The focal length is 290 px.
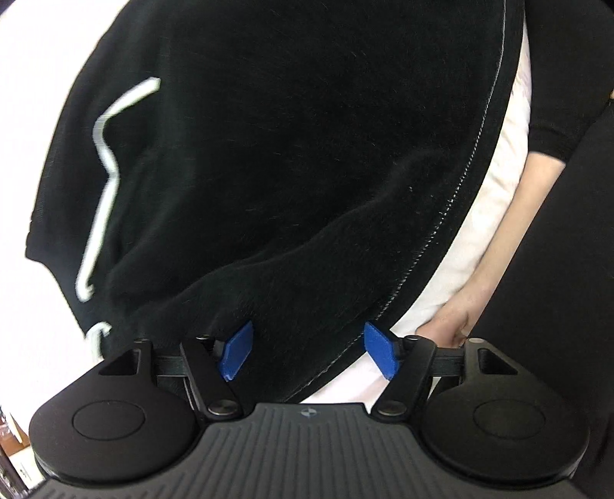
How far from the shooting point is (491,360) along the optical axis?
7.8 centimetres

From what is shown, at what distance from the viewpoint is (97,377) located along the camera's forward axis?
0.061 metres

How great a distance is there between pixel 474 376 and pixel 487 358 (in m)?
0.017

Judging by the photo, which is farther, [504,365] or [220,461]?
[504,365]

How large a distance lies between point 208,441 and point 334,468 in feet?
0.087

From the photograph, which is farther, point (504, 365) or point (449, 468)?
point (504, 365)

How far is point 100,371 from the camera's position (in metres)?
0.066

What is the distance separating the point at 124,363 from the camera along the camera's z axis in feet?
0.251

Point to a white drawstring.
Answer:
[103,154]

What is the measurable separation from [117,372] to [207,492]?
58 mm

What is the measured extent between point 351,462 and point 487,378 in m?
0.047

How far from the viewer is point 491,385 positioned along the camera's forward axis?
61mm

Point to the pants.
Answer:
(288, 154)

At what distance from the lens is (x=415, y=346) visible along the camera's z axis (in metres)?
0.091

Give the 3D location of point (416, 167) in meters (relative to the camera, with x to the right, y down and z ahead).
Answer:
(0.056, -0.047, 0.138)

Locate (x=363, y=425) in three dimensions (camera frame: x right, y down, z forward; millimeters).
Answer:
(12, 38, 55)

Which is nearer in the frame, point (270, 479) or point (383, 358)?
point (270, 479)

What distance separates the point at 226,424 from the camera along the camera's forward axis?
0.178 ft

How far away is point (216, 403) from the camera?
6.3 centimetres
